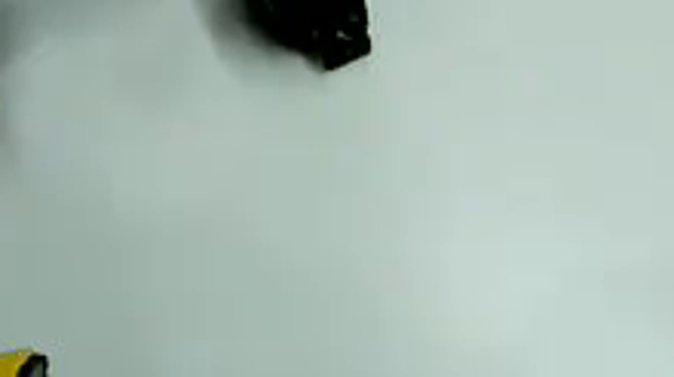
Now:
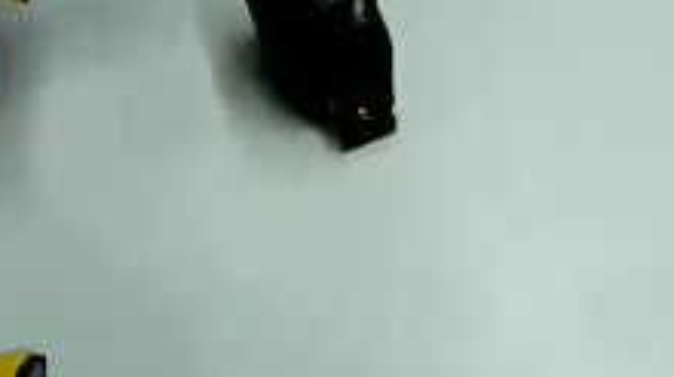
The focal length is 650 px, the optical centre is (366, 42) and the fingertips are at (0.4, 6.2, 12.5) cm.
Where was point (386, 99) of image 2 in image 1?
[362, 24]
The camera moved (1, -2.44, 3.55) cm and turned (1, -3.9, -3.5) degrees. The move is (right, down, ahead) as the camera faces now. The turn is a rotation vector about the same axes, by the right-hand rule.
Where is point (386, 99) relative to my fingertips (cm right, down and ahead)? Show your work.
Match in image 1: (362, 24)
Lens distortion: small
With the camera's turn undone = (362, 24) rotated by (-1, 3.9, 3.5) degrees = (407, 36)
Shift in y = 36 − 99 = -63 px
Pixels from centre = 36 − 42 = -6 px
Depth = (focal length × move down − pixels from centre × move ahead) / shift = (650 × (-2.44) − (-6) × 3.55) / (-63) = (-1586 − (-21.3)) / (-63) = -1564.7 / (-63) = 24.8 cm
Right of the camera = (x − centre x) × depth / focal length = (386 − 366) × 24.8 / 650 = 0.8 cm
Down from the camera = (y − centre y) × depth / focal length = (99 − 42) × 24.8 / 650 = 2.2 cm
From the fingertips = (right, down, depth) − fingertips = (0.8, 2.2, 24.8) − (0.4, 6.2, 12.5) = (0.4, -4.0, 12.3) cm
Between the fingers? no
